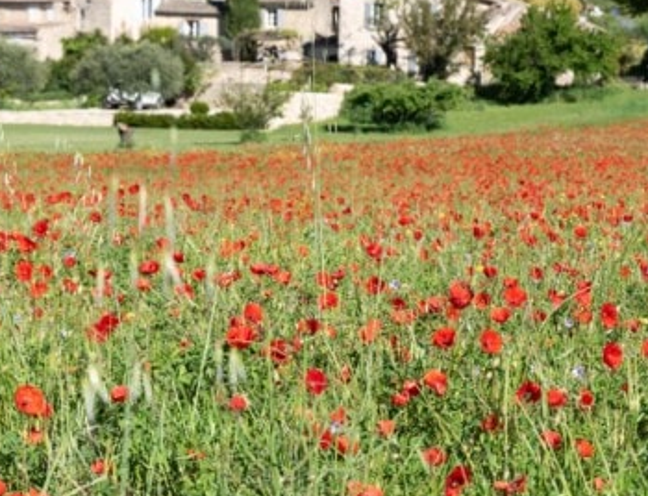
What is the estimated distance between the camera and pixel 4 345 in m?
4.27

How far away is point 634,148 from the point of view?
67.1ft

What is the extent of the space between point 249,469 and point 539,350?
1179 millimetres

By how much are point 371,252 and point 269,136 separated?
31.0 m

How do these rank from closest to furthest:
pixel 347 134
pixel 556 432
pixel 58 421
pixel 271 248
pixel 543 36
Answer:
pixel 556 432, pixel 58 421, pixel 271 248, pixel 347 134, pixel 543 36

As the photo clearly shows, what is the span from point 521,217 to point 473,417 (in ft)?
15.4

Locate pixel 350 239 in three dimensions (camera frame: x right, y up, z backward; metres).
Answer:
(0.16, 0.05, -7.28)

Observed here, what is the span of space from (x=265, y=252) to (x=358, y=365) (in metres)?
2.34

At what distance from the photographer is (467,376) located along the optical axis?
12.7ft

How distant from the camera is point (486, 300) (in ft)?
14.8

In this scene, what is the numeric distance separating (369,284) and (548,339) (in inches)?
30.3

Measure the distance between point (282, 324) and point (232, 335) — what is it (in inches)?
56.0

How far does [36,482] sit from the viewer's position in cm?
345

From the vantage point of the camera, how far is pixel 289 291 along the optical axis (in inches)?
196

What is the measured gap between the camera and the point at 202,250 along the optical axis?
6607 millimetres

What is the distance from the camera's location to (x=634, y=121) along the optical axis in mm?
35495

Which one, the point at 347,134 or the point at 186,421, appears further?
the point at 347,134

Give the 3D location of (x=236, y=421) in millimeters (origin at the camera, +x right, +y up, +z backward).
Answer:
(-256, -504, -3542)

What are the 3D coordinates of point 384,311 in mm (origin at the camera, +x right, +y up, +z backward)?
(243, -258, -4897)

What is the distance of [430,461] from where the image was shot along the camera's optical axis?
302cm

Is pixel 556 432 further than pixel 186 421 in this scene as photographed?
No

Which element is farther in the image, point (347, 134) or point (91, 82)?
point (91, 82)

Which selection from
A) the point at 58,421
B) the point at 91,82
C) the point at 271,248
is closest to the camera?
the point at 58,421
